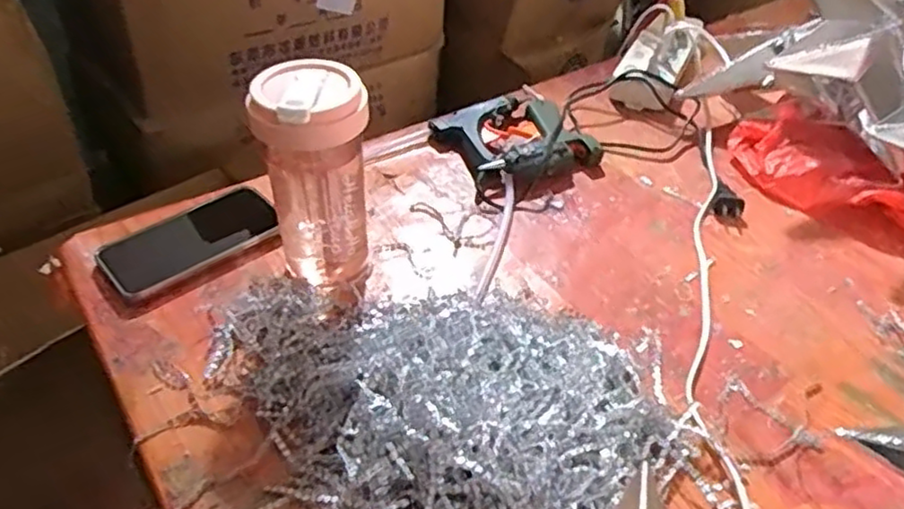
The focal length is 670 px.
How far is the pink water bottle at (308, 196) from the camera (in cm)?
52.4
